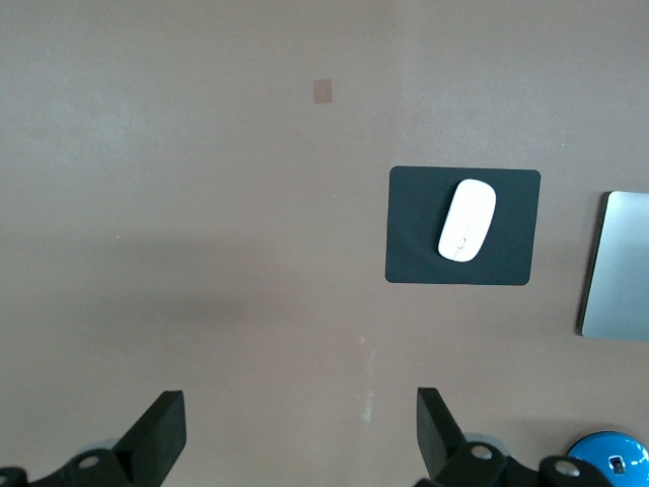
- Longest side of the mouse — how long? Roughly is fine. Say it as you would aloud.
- four inches
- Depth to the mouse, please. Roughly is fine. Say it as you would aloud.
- twenty-one inches
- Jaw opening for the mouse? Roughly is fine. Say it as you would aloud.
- two inches
